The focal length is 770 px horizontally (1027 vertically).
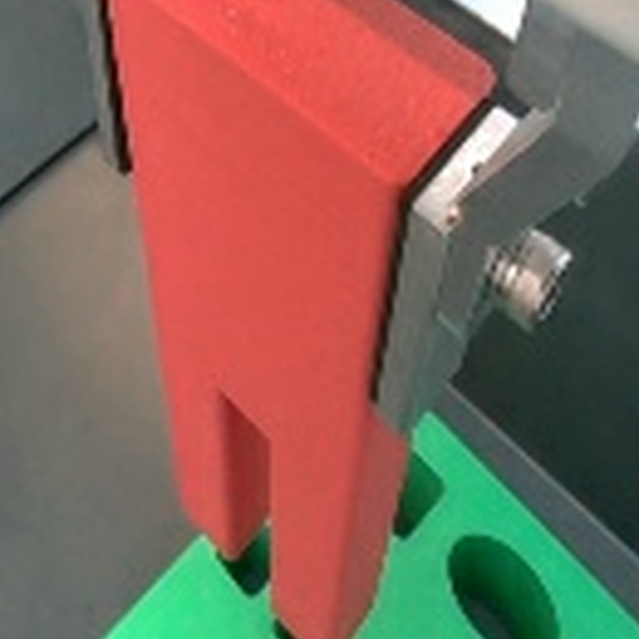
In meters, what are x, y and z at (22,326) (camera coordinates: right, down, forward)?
(-0.189, 0.003, 0.471)

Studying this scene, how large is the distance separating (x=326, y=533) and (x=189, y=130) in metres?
0.074

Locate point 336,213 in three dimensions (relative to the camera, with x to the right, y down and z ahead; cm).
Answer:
(0.2, -1.1, 11.5)

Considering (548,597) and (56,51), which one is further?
(56,51)

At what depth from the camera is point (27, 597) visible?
386 millimetres

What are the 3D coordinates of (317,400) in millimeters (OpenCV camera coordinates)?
(-1, 12, 145)

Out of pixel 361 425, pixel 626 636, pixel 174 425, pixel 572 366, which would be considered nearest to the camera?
pixel 361 425

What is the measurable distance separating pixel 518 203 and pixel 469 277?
0.034ft

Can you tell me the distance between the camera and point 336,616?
0.628 ft

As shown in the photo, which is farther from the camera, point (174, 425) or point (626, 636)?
point (626, 636)

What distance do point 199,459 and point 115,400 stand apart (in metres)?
0.266

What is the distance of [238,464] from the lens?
0.200 metres

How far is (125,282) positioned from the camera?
1.624 feet

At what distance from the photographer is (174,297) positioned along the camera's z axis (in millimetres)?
164

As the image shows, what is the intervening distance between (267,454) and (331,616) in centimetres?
3.9

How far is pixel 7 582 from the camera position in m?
0.389

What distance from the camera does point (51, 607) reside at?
15.16 inches

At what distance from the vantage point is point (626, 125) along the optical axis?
9.5cm

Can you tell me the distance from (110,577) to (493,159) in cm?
34.1

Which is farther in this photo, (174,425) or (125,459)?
(125,459)

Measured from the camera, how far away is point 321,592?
185 millimetres

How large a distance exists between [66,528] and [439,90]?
0.353 meters

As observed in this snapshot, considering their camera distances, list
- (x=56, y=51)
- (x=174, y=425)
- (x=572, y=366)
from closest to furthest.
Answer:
1. (x=174, y=425)
2. (x=572, y=366)
3. (x=56, y=51)
